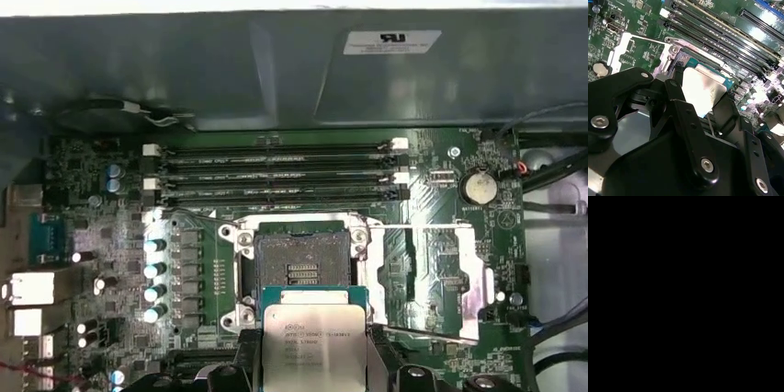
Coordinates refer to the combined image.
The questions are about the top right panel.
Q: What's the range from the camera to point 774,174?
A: Around 9.2 cm
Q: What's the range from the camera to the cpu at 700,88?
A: Around 14.7 cm
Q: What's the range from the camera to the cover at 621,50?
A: Around 16.5 cm
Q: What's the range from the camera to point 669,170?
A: Around 6.1 cm
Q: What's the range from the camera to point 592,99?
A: Around 6.9 cm
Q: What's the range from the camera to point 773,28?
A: Around 18.0 cm
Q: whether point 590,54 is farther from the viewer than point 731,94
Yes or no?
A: Yes
